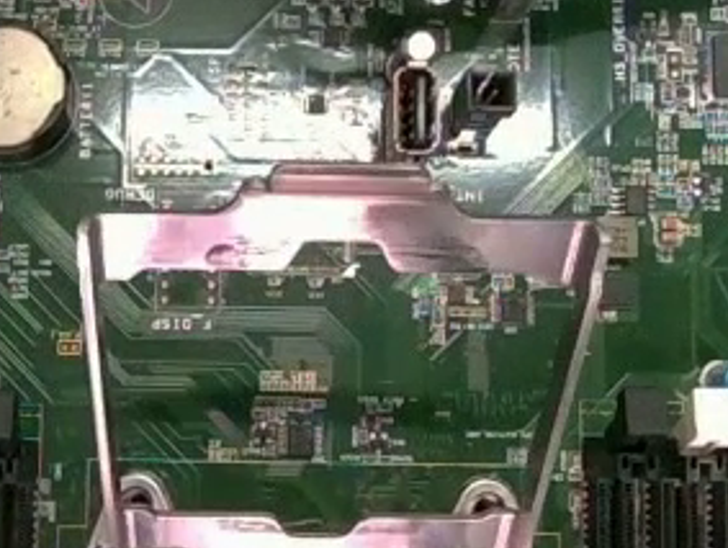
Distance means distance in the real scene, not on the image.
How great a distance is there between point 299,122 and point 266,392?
45 millimetres

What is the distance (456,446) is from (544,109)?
0.190 ft

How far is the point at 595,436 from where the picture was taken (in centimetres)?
16.7

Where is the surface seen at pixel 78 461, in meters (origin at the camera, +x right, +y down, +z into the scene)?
(-0.045, 0.030, 0.157)

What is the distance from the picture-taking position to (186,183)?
0.550 feet

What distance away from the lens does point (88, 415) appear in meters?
0.159

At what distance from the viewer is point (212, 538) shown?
6.06 inches

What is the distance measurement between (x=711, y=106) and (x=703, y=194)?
15 mm

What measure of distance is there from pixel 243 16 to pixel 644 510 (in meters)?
0.103

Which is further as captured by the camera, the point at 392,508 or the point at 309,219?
the point at 392,508

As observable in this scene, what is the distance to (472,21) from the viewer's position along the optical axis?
17.9 centimetres

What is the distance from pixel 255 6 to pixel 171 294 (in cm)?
5.1

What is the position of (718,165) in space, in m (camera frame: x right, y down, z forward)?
(0.058, -0.017, 0.179)

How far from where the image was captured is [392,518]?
159mm

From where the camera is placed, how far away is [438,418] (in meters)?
0.166

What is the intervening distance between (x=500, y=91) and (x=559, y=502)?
0.066 meters

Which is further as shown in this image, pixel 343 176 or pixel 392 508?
pixel 392 508

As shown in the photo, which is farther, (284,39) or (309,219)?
(284,39)

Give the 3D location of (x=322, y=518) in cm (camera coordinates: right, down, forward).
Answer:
(-0.7, 3.9, 16.0)

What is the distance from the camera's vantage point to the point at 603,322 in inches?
6.76

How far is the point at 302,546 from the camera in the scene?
0.508ft
